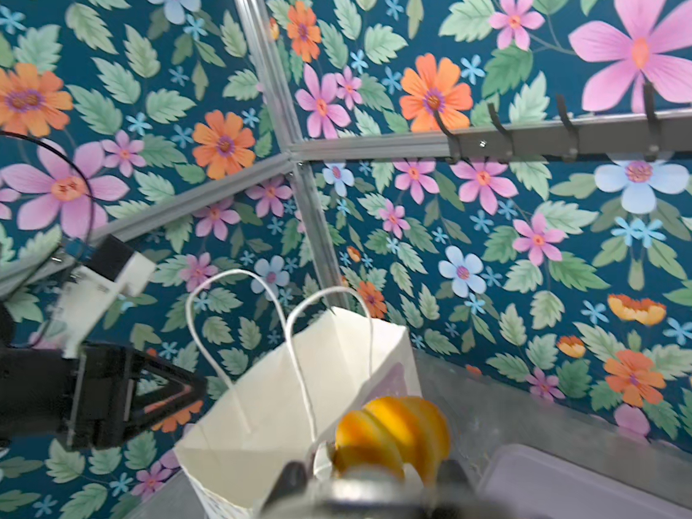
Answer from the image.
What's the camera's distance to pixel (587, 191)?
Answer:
482mm
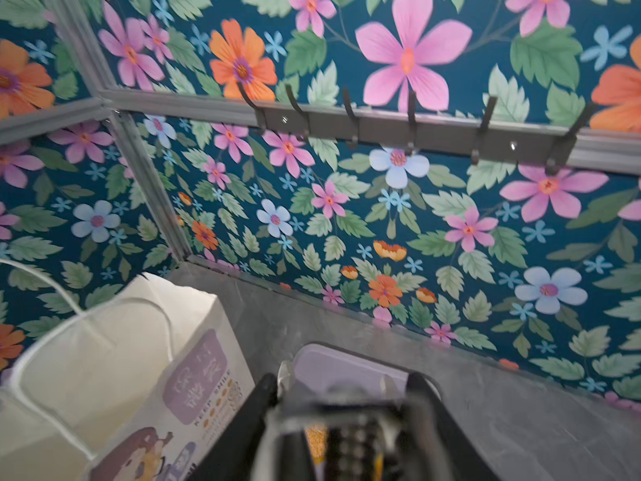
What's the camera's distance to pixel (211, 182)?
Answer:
607mm
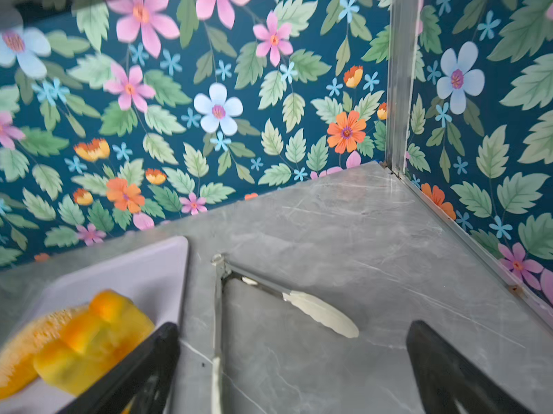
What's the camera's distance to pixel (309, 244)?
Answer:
379mm
